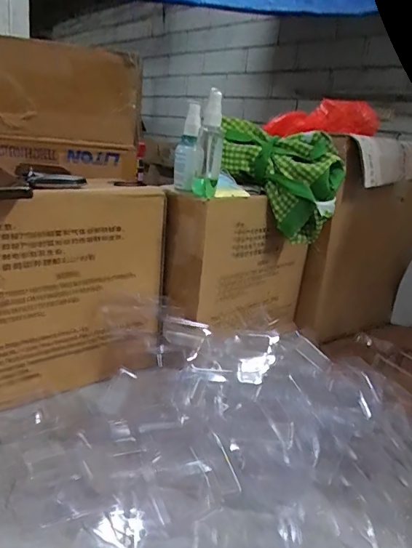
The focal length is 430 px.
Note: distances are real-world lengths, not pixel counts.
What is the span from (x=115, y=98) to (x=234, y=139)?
275 mm

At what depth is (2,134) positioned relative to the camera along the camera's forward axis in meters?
0.763

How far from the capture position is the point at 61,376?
59.0cm

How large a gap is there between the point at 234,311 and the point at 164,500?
12.61 inches

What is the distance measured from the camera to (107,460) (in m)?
0.441

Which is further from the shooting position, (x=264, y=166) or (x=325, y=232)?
(x=325, y=232)

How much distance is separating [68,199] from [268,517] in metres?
0.414

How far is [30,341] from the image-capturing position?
0.549 meters

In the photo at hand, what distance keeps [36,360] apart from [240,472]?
0.296 m

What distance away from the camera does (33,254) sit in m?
0.518

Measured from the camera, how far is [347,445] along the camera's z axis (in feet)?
1.588

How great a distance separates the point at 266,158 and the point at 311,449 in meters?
0.422

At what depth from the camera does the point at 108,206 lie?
560mm

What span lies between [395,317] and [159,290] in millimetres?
599

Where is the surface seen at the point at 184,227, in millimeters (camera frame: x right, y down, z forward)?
(-31, -66, 616)

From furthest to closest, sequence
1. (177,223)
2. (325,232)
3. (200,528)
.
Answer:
(325,232) > (177,223) > (200,528)

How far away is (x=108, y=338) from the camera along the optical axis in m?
0.624

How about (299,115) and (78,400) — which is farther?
(299,115)

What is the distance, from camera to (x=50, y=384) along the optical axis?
0.583 m

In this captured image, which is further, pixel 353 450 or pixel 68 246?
pixel 68 246

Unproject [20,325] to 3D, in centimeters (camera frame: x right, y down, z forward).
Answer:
(-22.9, 6.3, 53.3)

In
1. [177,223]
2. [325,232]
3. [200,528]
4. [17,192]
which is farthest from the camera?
[325,232]

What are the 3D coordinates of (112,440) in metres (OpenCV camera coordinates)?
(-0.099, 0.177, 0.459)
